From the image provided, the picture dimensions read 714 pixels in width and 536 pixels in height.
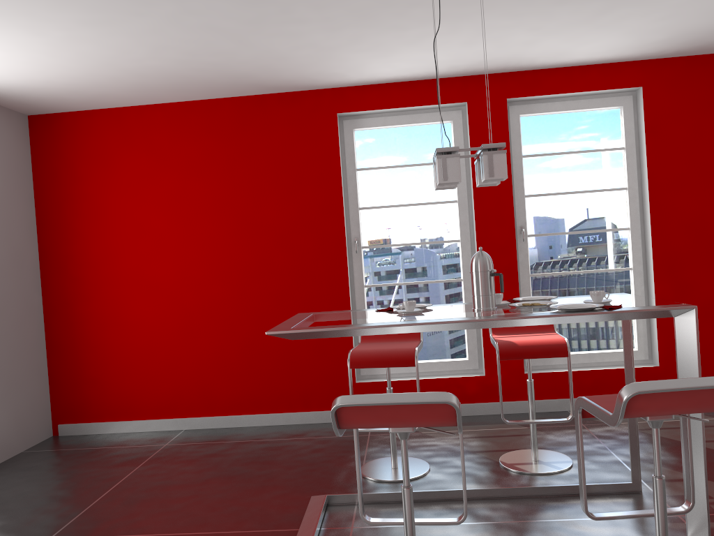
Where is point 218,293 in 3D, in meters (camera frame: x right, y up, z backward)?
(-1.10, -0.20, -4.90)

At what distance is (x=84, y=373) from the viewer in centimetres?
500

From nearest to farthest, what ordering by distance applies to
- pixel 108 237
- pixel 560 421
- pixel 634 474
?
1. pixel 634 474
2. pixel 560 421
3. pixel 108 237

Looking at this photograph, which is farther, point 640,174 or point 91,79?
point 640,174

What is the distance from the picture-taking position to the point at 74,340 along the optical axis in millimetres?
4997

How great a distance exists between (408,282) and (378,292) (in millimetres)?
256

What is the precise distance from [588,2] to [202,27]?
84.3 inches

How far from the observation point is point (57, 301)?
5000 millimetres

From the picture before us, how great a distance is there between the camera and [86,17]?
3.17m

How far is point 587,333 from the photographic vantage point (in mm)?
4822

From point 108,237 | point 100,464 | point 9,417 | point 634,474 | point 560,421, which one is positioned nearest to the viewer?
point 634,474

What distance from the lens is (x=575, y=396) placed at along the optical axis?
4.72m

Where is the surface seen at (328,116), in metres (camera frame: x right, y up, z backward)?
(-0.22, 1.18, -4.81)

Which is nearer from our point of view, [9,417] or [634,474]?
[634,474]

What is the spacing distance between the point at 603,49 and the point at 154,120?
3399 millimetres

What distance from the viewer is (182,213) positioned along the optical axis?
4911mm

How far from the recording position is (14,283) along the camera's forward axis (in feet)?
15.3

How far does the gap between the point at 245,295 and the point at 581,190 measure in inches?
108

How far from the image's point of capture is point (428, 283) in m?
4.90

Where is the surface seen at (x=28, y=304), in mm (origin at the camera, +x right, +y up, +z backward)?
(-2563, -286, -4832)

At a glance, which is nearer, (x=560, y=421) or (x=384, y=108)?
(x=560, y=421)

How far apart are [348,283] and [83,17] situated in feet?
8.38

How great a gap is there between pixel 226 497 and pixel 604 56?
12.8 ft
